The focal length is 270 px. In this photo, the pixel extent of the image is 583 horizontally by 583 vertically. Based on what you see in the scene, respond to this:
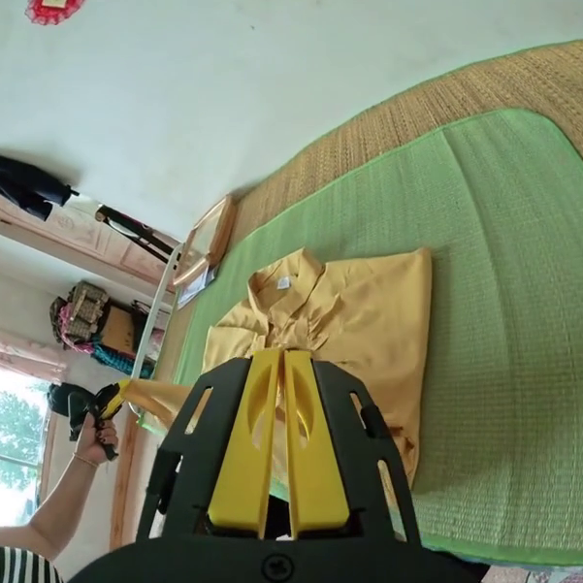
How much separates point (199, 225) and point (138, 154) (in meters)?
0.575

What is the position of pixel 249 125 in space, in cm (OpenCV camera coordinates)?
(-17.6, -76.0, 113.8)

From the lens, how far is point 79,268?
2.463 m

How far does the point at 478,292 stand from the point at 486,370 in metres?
0.137

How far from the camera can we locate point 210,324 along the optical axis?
1.123 metres

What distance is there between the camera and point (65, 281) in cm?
278.9

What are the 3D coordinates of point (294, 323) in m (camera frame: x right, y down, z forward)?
(0.007, 0.084, 0.722)

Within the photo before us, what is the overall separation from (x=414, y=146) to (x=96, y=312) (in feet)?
10.866

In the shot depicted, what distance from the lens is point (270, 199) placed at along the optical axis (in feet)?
4.035

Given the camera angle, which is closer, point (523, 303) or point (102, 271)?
point (523, 303)

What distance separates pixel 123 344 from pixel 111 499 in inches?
95.08

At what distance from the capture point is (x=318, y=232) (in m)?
0.847

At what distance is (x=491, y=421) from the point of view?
30.7 cm

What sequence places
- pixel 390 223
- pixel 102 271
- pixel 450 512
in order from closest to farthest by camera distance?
1. pixel 450 512
2. pixel 390 223
3. pixel 102 271

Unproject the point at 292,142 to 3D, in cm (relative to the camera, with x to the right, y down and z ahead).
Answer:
(0.8, -69.7, 119.8)

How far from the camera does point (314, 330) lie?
658 millimetres

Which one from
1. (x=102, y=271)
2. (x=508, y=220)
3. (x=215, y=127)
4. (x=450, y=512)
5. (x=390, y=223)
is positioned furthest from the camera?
(x=102, y=271)

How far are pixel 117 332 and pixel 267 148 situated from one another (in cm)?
286.1

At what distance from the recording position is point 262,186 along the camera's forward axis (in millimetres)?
1361

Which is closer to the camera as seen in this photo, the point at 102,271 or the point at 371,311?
the point at 371,311

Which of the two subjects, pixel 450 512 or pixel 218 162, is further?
pixel 218 162

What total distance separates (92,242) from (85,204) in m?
0.641

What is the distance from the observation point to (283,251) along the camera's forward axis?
94.6 centimetres
